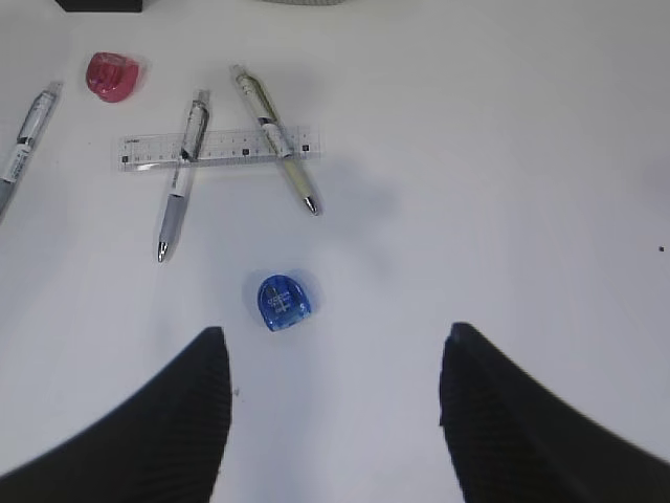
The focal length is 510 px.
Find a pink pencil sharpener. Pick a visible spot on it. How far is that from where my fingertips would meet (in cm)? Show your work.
Where the fingertips would meet: at (331, 339), depth ≈ 12.1 cm
Pink pencil sharpener: at (112, 73), depth ≈ 43.4 cm
Forward = object depth - fingertip depth = 43.4 - 12.1 = 31.3 cm
Right of the fingertips ≈ -18.7 cm
Down from the fingertips ≈ -15.8 cm
Distance = √(forward² + right² + down²) = √(31.3² + (-18.7)² + (-15.8)²) = 39.7 cm
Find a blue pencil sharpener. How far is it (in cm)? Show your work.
Pixel: (283, 299)
Edges: (271, 276), (292, 324)
Apparent size = √((292 - 271)² + (324 - 276)²) = 52 px
Actual size ≈ 4.0 cm
Distance = focal length · actual size / apparent size = 510 · 4.0 / 52 = 39.2 cm
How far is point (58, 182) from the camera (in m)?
0.437
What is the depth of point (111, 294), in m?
0.419
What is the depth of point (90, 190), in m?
0.435
